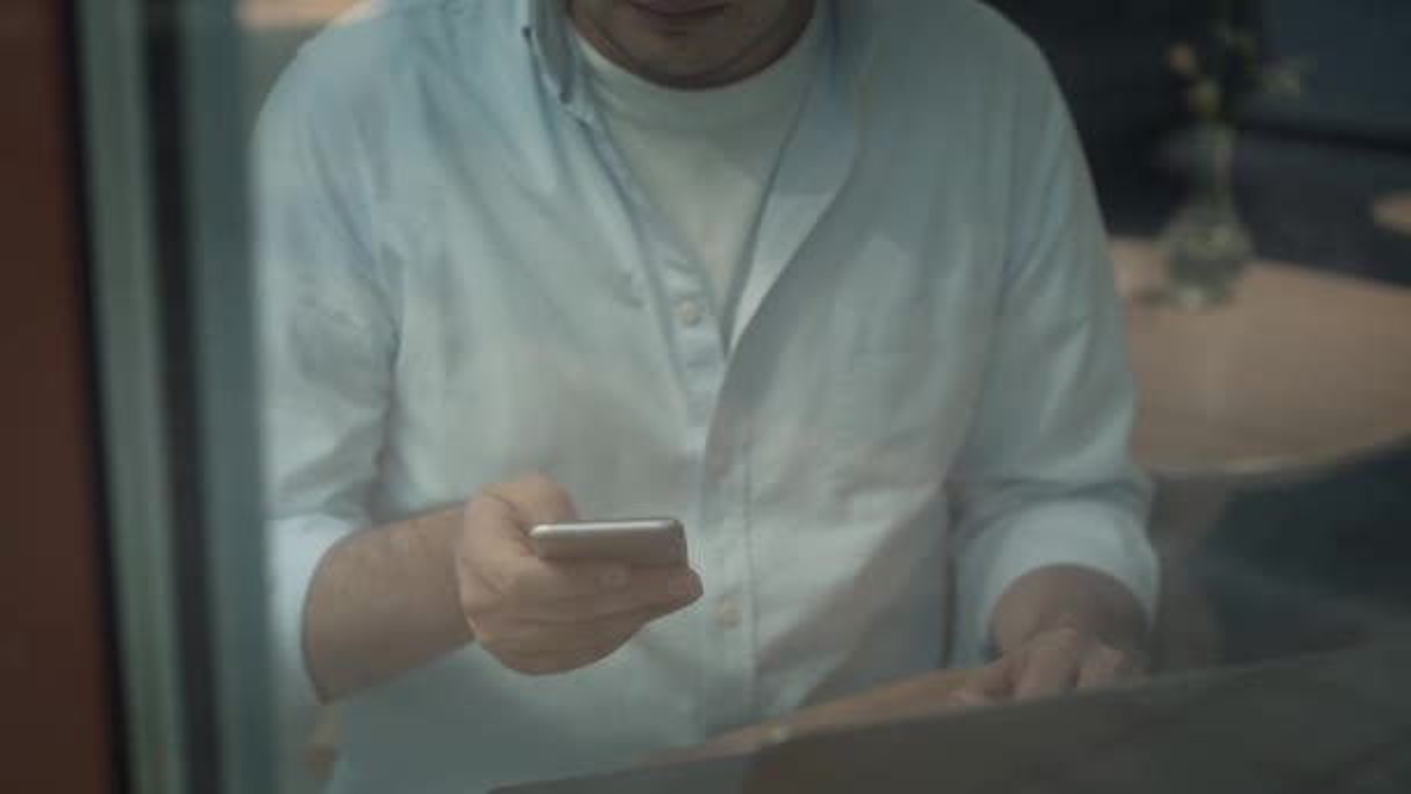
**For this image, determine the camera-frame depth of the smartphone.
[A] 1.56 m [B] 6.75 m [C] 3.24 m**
A

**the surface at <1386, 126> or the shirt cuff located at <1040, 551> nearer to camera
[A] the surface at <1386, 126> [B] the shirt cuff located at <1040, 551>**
B

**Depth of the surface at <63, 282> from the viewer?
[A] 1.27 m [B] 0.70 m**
A

